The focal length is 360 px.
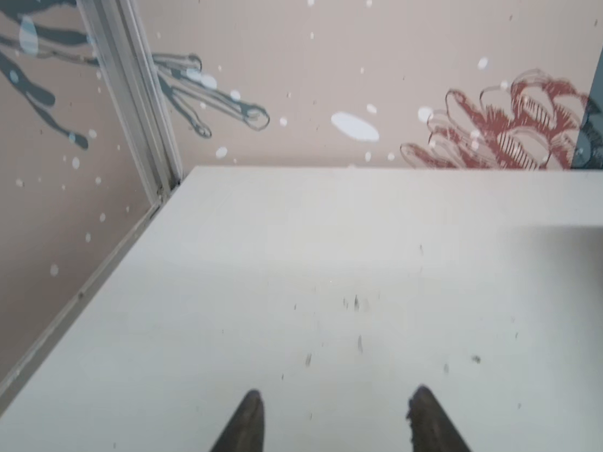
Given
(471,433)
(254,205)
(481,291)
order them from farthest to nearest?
(254,205)
(481,291)
(471,433)

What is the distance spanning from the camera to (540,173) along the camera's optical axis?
0.44 m

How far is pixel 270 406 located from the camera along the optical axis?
0.26 meters

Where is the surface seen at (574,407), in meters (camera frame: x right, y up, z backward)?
(0.176, -0.109, -0.229)

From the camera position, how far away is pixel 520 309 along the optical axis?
0.944 feet

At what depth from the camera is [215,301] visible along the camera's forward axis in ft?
1.09

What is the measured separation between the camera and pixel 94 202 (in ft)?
1.43

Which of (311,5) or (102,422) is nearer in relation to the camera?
(102,422)

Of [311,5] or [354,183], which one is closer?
[311,5]

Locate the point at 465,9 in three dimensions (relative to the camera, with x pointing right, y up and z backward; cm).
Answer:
(18.0, 22.2, -37.0)

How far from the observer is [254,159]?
0.52 metres

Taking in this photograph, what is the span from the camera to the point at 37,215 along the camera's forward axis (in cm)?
37.1

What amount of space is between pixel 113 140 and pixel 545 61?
515mm

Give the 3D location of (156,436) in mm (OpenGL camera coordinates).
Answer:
(-90, -123, -253)

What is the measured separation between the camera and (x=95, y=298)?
14.04 inches

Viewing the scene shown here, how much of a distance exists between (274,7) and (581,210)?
15.76 inches

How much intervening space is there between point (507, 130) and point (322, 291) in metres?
0.31

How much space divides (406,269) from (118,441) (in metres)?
0.24

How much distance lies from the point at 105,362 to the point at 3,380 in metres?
0.12

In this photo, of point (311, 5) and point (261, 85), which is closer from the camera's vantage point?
point (311, 5)

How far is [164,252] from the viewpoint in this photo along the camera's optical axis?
1.294ft

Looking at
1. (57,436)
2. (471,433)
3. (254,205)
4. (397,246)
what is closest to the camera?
(471,433)

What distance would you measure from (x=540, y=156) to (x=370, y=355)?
0.35 metres
